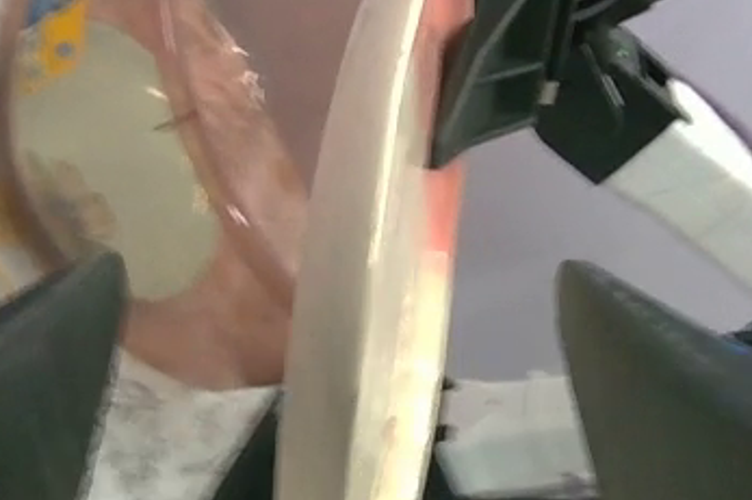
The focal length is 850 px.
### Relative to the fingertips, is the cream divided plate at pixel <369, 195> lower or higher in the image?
Higher

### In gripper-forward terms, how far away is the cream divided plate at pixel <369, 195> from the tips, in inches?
About 0.7 in

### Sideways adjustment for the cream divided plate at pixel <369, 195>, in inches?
Right: 0.2 in

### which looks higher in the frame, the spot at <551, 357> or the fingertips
The fingertips

